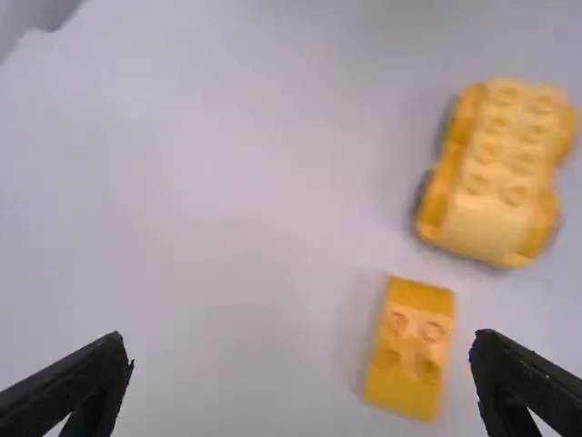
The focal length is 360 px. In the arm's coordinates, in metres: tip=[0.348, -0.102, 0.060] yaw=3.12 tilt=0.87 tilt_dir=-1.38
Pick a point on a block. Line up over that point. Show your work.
Block: at (409, 360)
Going straight down, the gripper lands at: (346, 358)
Error right in the picture ≈ 0.031 m
Error up in the picture ≈ -0.001 m
Picture right, in the arm's axes = (cos(yaw), sin(yaw)) = (cos(3.12), sin(3.12)) = (-1.000, 0.022)
Picture up, in the arm's axes = (-sin(yaw), cos(yaw)) = (-0.022, -1.000)
Move = error right × picture right + error up × picture up = 0.031 × (-1.000, 0.022) + (-0.001) × (-0.022, -1.000) = (-0.031, 0.002) m
Target = tip + move = (0.348, -0.102) + (-0.031, 0.002) = (0.317, -0.100) m
Length of the move = √((-0.031)² + 0.002²) = 0.031 m
Lined up before the move (within 0.02 m)? 0.031 ≥ 0.02, so no
